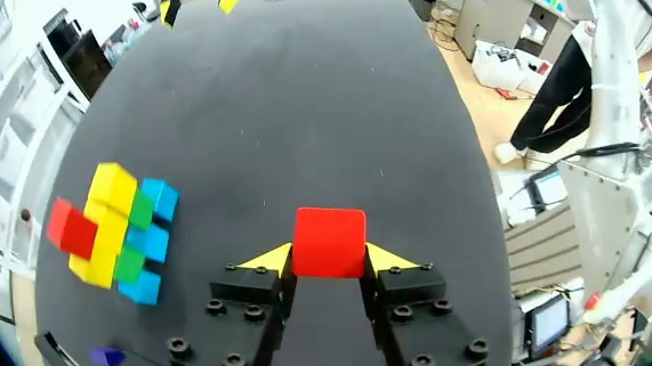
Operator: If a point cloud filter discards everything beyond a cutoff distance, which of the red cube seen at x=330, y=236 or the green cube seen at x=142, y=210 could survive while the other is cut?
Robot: The red cube
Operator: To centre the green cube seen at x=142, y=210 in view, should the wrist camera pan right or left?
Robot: Left
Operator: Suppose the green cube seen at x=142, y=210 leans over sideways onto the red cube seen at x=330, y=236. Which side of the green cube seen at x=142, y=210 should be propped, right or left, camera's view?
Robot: Right
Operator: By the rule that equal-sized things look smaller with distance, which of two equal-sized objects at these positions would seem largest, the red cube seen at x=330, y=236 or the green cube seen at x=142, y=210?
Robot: The red cube
